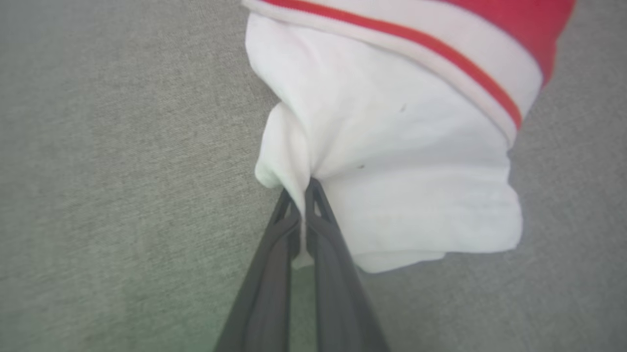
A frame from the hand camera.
Along the viewing direction, how far away is the white sleeve seen at 391,161? A rough figure will do. Answer in a sentence.
The range from the camera to the white sleeve seen at 391,161 is 103 mm.
Where along the depth axis is the spot at pixel 372,266, counting from the camera? A rough figure will do. Answer in a sentence.
The camera sees the spot at pixel 372,266 at a depth of 99 mm.
How far is the spot at pixel 518,335 from where the picture was taken? A rough figure will do. Answer in a sentence.
The camera's distance to the spot at pixel 518,335 comes out to 94 mm.
Find the distance between the spot at pixel 131,165 and the spot at pixel 455,298. A rough figure will do. Answer in a sentence.
The spot at pixel 131,165 and the spot at pixel 455,298 sit about 157 mm from each other.
i need the depth for the spot at pixel 198,327
A rough figure will do. Answer in a sentence.
Relative to the camera, the spot at pixel 198,327 sits at a depth of 91 mm.
Is the spot at pixel 98,183 or is the spot at pixel 143,53 the farther one from the camera? Answer in a sentence.
Comparing the spot at pixel 98,183 with the spot at pixel 143,53, the object at greater depth is the spot at pixel 143,53.
